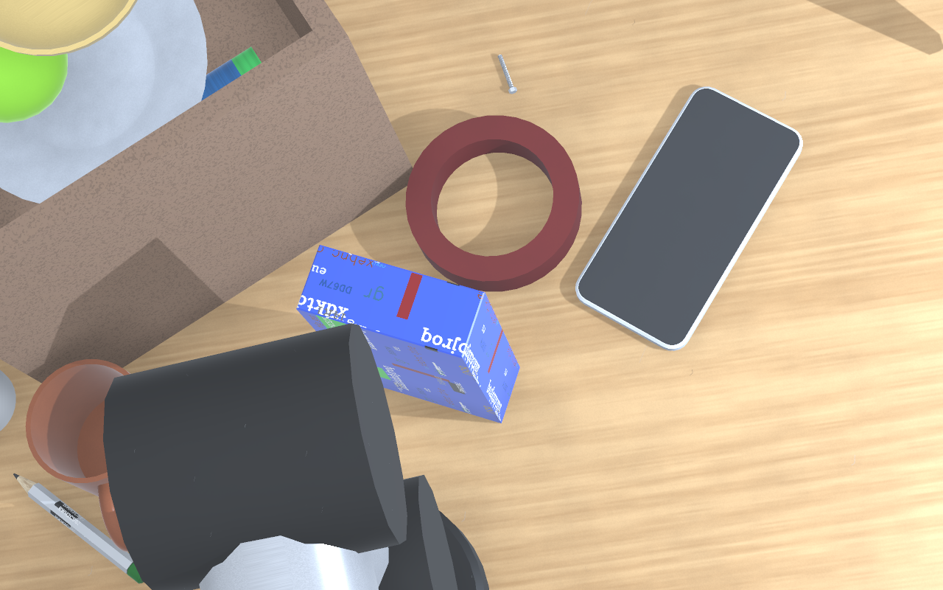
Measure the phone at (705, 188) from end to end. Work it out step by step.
True size ≈ 16.0 cm
Endpoints: (623, 326), (753, 109)
Size in the image = √((753 − 623)² + (326 − 109)²) = 253 px
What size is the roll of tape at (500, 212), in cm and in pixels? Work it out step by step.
True size ≈ 11.1 cm
Endpoints: (452, 126), (537, 279)
Size in the image = √((537 − 452)² + (279 − 126)²) = 175 px
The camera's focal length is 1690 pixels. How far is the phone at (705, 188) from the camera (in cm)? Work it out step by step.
Depth = focal length × true size ÷ size in the image = 1690 × 16.0 ÷ 253 = 106.9 cm
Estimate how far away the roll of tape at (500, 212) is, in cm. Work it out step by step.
Depth = focal length × true size ÷ size in the image = 1690 × 11.1 ÷ 175 = 107.2 cm
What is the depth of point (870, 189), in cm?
103.7
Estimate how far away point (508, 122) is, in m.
1.054
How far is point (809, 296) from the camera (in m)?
1.024
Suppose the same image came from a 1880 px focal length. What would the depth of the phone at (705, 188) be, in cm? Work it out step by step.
Depth = focal length × true size ÷ size in the image = 1880 × 16.0 ÷ 253 = 118.9 cm
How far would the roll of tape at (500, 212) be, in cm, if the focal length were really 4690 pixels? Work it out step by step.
Depth = focal length × true size ÷ size in the image = 4690 × 11.1 ÷ 175 = 297.5 cm
